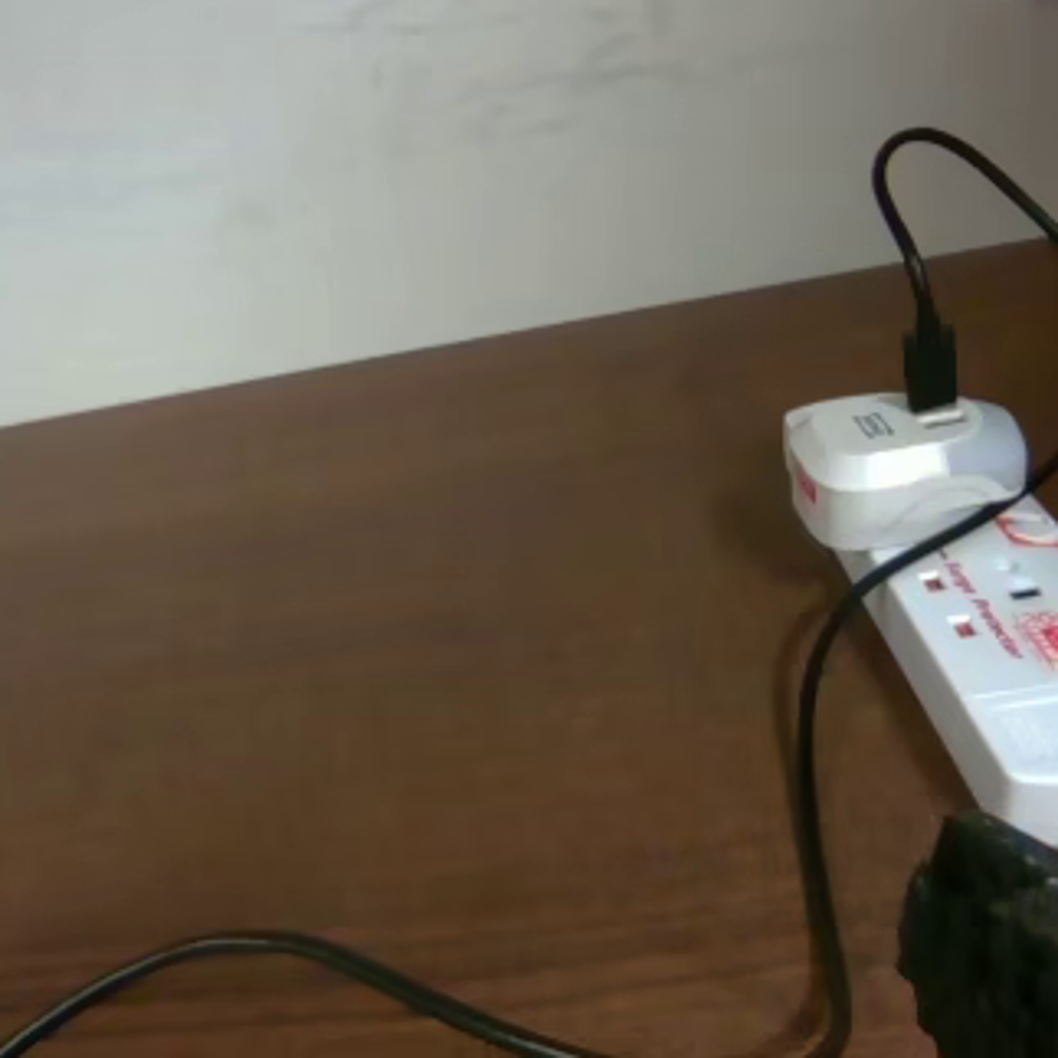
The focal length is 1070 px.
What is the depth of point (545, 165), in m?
0.576
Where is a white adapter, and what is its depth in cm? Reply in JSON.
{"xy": [895, 470], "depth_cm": 33.8}
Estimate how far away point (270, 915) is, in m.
0.300
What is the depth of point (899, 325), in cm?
53.5
